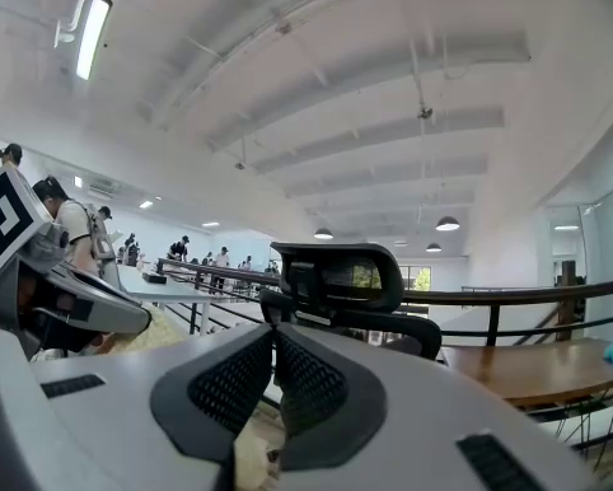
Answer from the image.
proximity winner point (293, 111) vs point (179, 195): Point (293, 111).
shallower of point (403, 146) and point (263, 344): Point (263, 344).
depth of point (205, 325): 1.67 m.
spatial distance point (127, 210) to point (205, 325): 4.69 m.
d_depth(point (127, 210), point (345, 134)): 0.56 m.
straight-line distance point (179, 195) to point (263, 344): 4.38 m.
